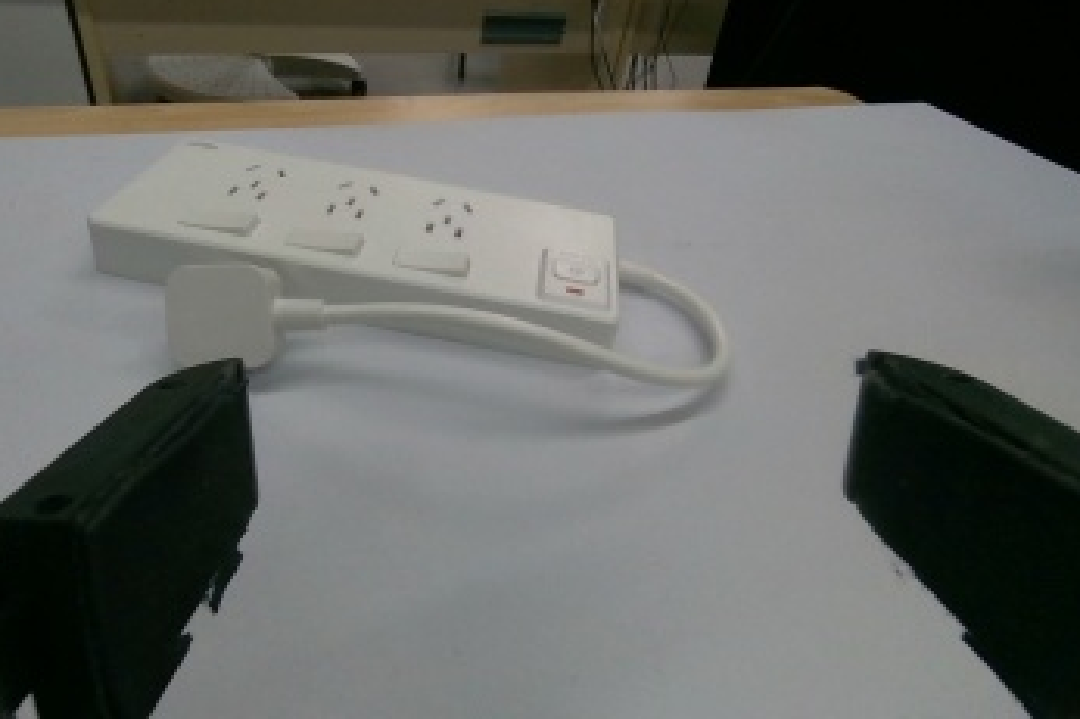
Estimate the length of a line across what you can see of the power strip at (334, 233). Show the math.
Physical size ~ 21.2 cm
Endpoints: (109, 202), (618, 273)
Size in pixels = sqrt((618 - 109)**2 + (273 - 202)**2) = 514 px
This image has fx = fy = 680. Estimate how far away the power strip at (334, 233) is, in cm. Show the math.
Depth = focal length * physical size / size in pixels = 680 * 21.2 / 514 = 28.0 cm
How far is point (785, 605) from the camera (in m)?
0.201
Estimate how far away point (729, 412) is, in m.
0.266
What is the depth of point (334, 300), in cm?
26.8
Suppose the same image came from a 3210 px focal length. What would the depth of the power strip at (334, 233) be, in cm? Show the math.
Depth = focal length * physical size / size in pixels = 3210 * 21.2 / 514 = 132.4 cm
